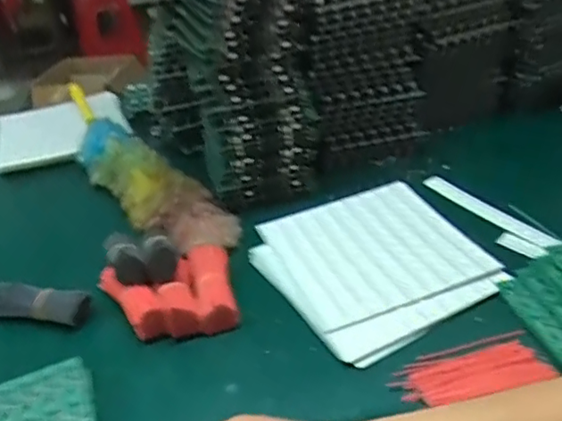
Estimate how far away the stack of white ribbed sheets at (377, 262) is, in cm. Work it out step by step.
Edge pixels: (248, 256), (508, 277)
Actual size ≈ 30.5 cm
Apparent size = √((508 − 248)² + (277 − 256)²) = 261 px
Focal length ≈ 590 px
Depth = focal length × actual size ÷ apparent size = 590 × 30.5 ÷ 261 = 68.9 cm
